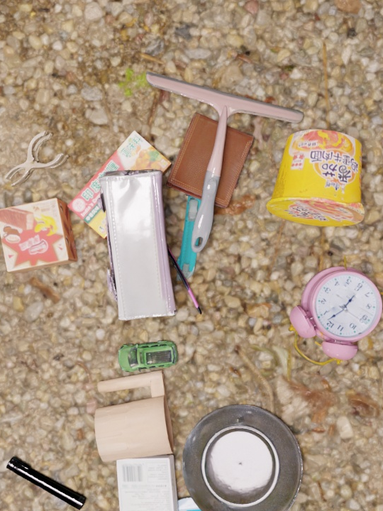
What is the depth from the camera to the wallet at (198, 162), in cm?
98.7
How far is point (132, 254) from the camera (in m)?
0.872
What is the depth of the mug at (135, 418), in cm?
96.7
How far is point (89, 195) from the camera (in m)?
0.986
